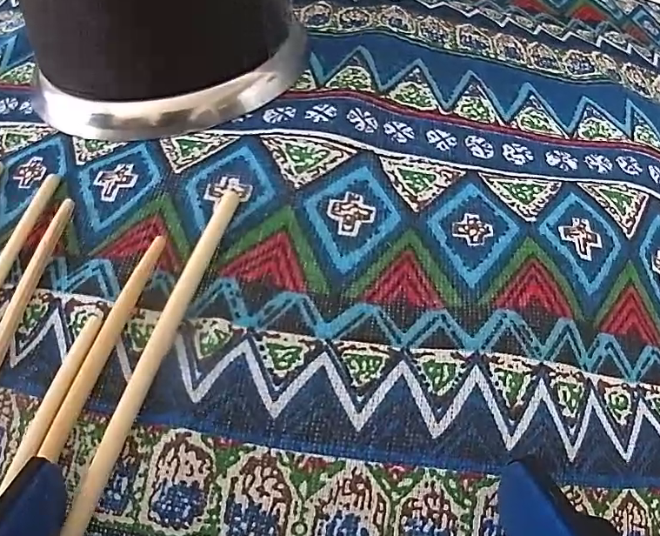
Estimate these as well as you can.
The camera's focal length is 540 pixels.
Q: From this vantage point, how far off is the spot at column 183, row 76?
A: approx. 6.7 inches
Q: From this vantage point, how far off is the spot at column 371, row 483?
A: approx. 4.4 inches
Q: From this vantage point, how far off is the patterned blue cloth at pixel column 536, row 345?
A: approx. 5.3 inches
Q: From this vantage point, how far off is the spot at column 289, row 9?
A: approx. 7.6 inches
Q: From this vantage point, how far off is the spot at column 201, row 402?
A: approx. 4.7 inches
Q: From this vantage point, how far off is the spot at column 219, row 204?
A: approx. 6.1 inches
